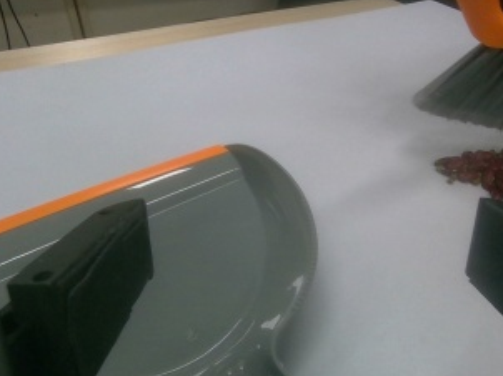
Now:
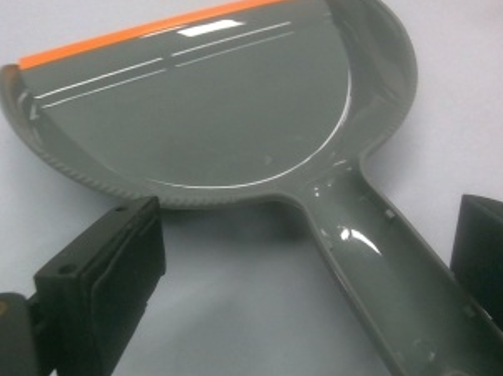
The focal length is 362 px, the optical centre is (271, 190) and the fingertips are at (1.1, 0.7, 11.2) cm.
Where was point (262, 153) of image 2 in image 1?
[186, 327]
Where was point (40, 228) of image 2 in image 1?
out of view
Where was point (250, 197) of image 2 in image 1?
out of view
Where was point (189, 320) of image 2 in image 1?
out of view
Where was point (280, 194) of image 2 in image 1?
out of view
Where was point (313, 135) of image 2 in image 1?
[233, 308]
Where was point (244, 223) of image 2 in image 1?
out of view
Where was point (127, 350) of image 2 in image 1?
out of view
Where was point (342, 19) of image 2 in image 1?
[252, 177]
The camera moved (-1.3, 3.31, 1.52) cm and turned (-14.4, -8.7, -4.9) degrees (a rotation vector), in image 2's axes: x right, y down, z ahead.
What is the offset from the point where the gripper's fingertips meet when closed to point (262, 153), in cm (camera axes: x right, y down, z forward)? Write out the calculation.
In image 1: (186, 327)
Lens distortion: small
Without the rotation = (186, 327) rotated by (14.4, 8.7, 4.9) degrees = (239, 223)
Parallax in y = 223 - 153 = 70 px
Pixels from centre = 223 - 190 = 33 px
Depth = (focal length * move down - pixels from centre * move ahead) / parallax = (362 * 3.31 - 33 * 1.52) / 70 = (1198.22 - 50.16) / 70 = 1148.06 / 70 = 16.4 cm
Right of the camera = (x - centre x) * depth / focal length = (262 - 271) * 16.4 / 362 = -0.4 cm
Down from the camera = (y - centre y) * depth / focal length = (153 - 190) * 16.4 / 362 = -1.7 cm
Offset = (right, down, depth) - fingertips = (-0.4, -1.7, 16.4) - (1.1, 0.7, 11.2) = (-1.5, -2.4, 5.2) cm
Between the fingers? no
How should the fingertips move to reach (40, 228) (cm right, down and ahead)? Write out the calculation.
In image 1: out of view, so can't triangulate
Depth: about 14.0 cm
Right of the camera = (x - centre x) * depth / focal length = (40 - 271) * 14.0 / 362 = -8.9 cm
Down from the camera = (y - centre y) * depth / focal length = (228 - 190) * 14.0 / 362 = 1.5 cm
Offset = (right, down, depth) - fingertips = (-8.9, 1.5, 14.0) - (1.1, 0.7, 11.2) = (-10.0, 0.8, 2.8) cm
Between the fingers? no
